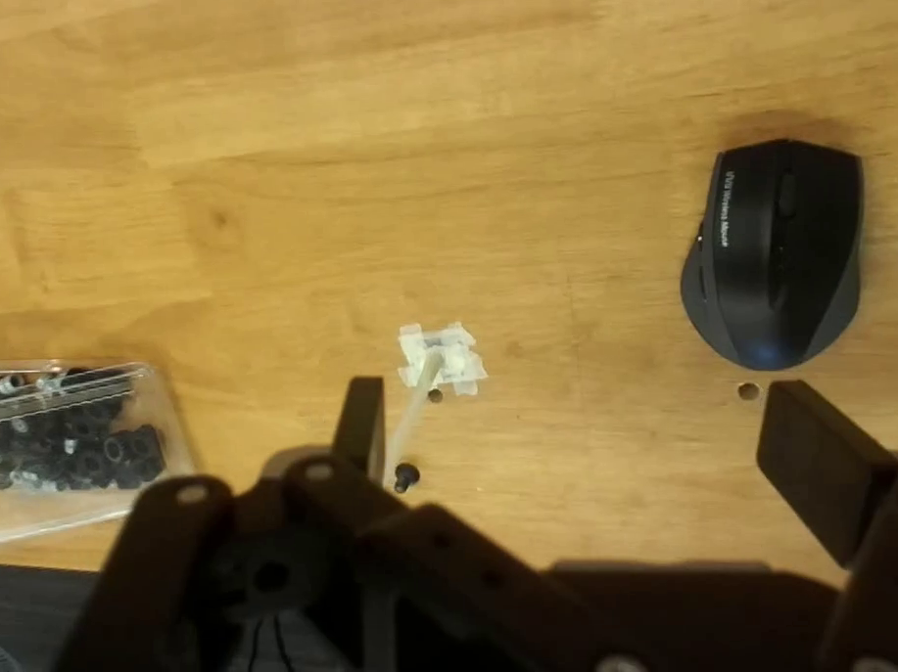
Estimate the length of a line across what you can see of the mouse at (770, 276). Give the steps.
Physical span ~ 9.7 cm
Edge pixels: (765, 371), (779, 140)
Span in the image = sqrt((779 - 765)**2 + (371 - 140)**2) = 231 px
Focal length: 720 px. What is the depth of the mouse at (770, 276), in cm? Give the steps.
Depth = focal length * physical span / span in the image = 720 * 9.7 / 231 = 30.2 cm
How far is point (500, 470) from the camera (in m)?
0.415
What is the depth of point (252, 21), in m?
0.344
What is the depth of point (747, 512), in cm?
37.9
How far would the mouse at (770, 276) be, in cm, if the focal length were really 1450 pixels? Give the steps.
Depth = focal length * physical span / span in the image = 1450 * 9.7 / 231 = 60.9 cm
